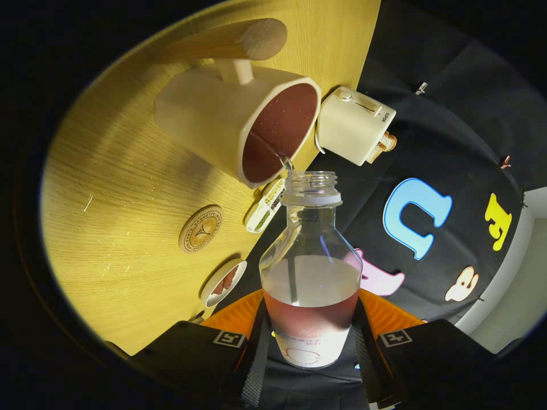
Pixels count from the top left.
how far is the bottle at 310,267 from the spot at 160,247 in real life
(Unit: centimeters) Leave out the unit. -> 20
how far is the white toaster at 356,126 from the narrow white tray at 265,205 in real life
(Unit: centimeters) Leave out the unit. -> 29
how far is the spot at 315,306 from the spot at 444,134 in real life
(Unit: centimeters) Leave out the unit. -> 111
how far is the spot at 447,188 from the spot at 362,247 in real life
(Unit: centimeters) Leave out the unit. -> 53
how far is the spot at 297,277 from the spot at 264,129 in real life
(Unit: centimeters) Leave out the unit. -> 12
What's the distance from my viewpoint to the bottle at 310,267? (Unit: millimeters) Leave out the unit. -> 86
